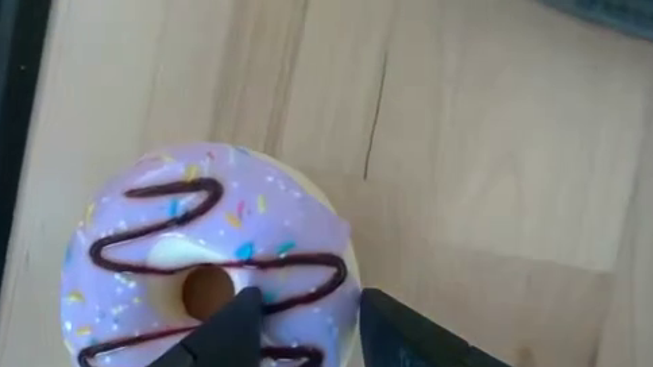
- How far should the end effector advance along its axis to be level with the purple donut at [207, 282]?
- Approx. 0.013 m.
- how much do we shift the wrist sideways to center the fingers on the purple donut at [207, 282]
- Left by 0.029 m.
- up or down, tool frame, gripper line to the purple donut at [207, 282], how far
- Up by 0.003 m.
